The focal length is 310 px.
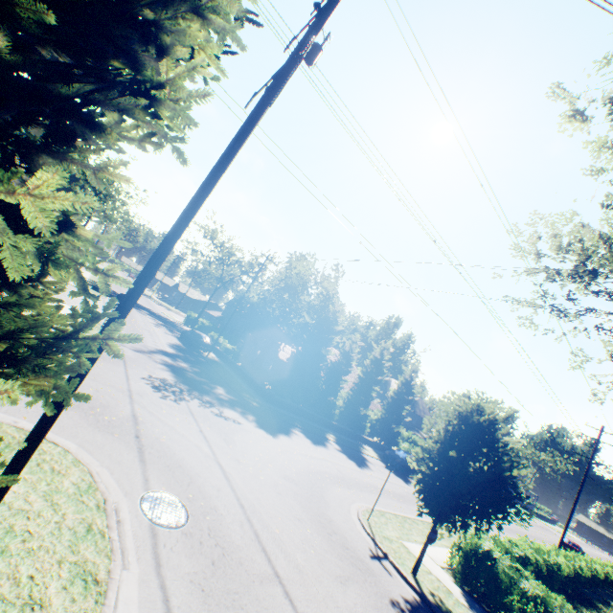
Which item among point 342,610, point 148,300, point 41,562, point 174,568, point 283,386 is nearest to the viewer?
point 41,562

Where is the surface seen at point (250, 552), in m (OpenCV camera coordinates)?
(-1.26, 5.52, 6.89)

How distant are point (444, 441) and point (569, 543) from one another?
45.5 metres

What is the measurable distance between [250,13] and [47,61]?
2386 mm

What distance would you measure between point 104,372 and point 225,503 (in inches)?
301

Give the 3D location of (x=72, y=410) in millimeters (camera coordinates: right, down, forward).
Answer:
(-6399, 2840, 8375)

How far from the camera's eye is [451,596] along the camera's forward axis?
9.95m

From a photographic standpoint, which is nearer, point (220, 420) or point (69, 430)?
point (69, 430)

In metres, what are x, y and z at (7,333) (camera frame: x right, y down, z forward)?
(-2.17, 0.20, 2.22)

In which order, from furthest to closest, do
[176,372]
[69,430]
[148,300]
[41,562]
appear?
[148,300] > [176,372] > [69,430] > [41,562]

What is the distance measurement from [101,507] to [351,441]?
2622 cm

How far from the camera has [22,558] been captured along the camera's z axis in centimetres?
414

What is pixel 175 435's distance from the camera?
10.3m

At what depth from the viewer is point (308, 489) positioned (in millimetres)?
12148

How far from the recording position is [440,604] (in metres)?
9.02

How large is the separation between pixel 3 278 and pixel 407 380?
3801 centimetres

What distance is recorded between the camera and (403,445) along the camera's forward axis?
121 feet

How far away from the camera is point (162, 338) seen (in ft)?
87.6

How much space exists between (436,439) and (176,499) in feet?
29.2

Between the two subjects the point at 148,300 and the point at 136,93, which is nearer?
the point at 136,93

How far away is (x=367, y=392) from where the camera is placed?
1266 inches

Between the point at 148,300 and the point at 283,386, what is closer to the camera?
the point at 283,386

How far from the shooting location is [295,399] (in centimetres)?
2608
